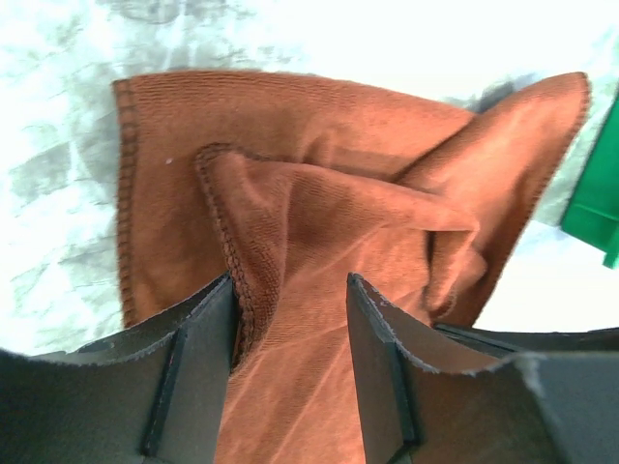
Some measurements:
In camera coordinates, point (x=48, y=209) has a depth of 13.0cm.
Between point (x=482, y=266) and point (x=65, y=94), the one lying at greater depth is point (x=482, y=266).
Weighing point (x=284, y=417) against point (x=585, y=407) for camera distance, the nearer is point (x=585, y=407).
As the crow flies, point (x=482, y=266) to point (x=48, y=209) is 27.9cm.
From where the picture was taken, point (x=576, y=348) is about 22.3cm away.
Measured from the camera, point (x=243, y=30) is 13.8cm away.
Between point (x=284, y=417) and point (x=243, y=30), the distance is 23.1cm.
